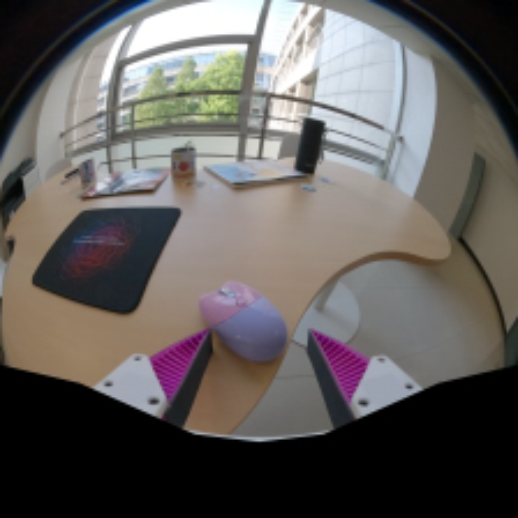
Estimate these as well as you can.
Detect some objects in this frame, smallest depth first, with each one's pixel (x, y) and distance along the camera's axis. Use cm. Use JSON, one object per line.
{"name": "pink and purple computer mouse", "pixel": [239, 315], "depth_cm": 18.4}
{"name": "black mouse pad", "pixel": [107, 257], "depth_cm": 25.2}
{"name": "magazine", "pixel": [123, 181], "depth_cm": 47.7}
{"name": "magazine", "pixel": [253, 172], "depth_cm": 56.6}
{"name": "black cylindrical speaker", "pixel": [308, 153], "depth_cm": 62.9}

